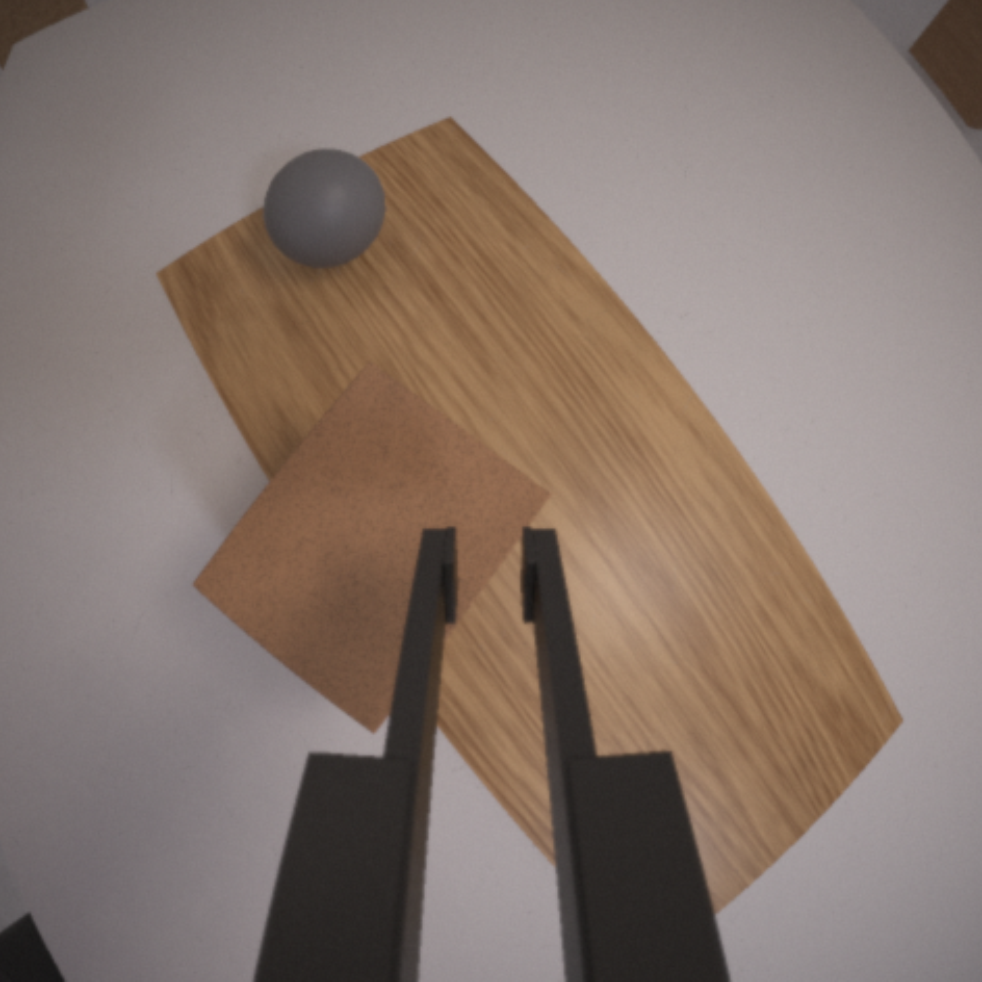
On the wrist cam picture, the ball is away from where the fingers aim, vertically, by 8.7 centimetres up.
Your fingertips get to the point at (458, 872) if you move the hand 1.7 centimetres left, 21.1 centimetres down and 1.6 centimetres forward.
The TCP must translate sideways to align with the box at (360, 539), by 4.1 centimetres left.
